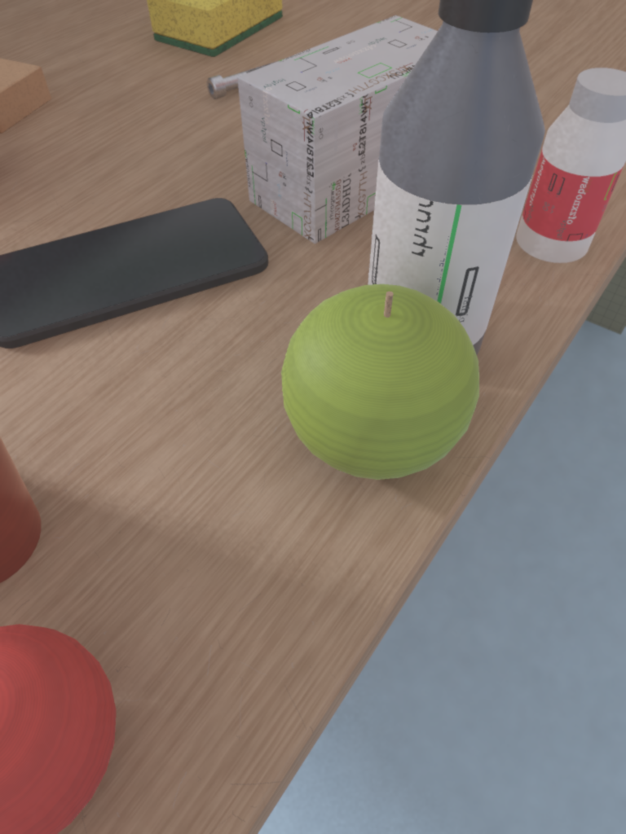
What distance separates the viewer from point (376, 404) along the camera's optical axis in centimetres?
21.5

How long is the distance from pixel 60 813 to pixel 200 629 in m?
0.07

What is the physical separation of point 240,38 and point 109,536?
0.49 metres

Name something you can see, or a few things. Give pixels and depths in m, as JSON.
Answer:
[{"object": "box", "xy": [324, 125], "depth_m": 0.317}]

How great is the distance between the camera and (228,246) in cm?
35.6

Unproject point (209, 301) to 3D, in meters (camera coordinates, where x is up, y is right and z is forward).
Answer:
(0.064, -0.058, 0.339)

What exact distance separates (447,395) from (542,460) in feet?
3.29

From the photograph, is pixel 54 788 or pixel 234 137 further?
pixel 234 137

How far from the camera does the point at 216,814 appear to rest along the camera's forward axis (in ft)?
0.63

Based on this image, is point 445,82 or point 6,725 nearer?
point 6,725

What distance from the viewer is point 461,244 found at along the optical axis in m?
0.24

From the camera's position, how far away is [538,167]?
33.6 cm

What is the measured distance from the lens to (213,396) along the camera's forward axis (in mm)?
297

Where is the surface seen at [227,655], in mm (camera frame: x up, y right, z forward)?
(-87, -31, 222)

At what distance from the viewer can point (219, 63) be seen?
1.724ft

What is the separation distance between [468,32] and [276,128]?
0.16 metres

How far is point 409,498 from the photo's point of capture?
0.859ft

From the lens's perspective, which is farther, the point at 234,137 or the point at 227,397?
the point at 234,137
